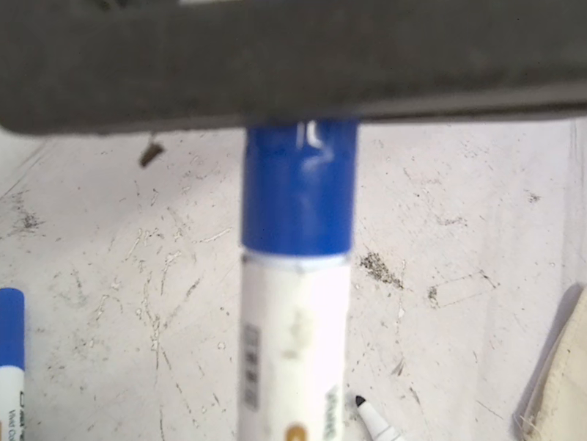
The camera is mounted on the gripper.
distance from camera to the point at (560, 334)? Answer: 28.3 cm.
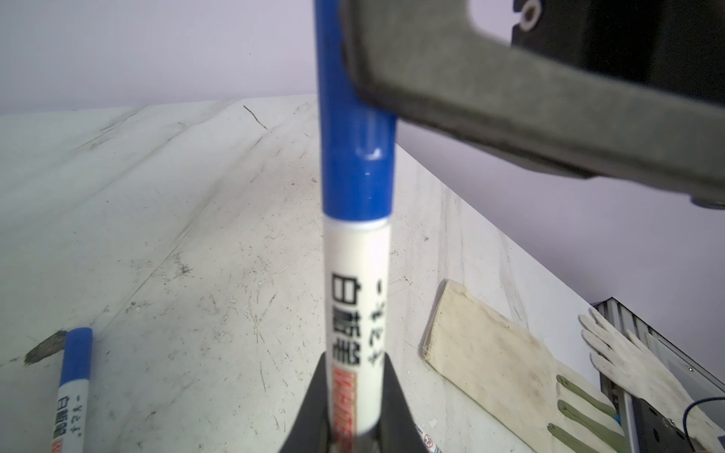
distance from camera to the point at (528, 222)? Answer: 54.6 cm.
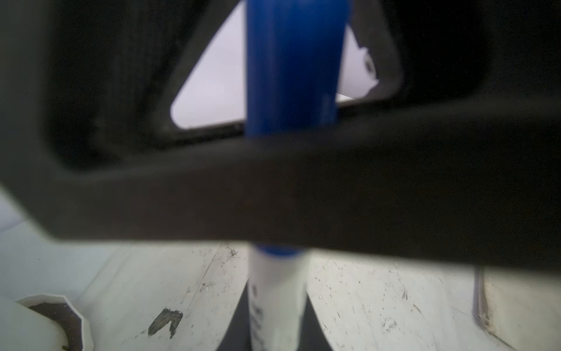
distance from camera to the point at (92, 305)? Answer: 21.4 cm.
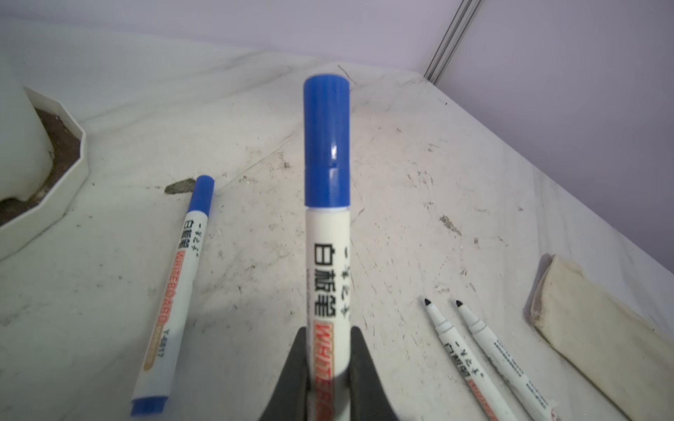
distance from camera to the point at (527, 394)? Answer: 15.6 cm.
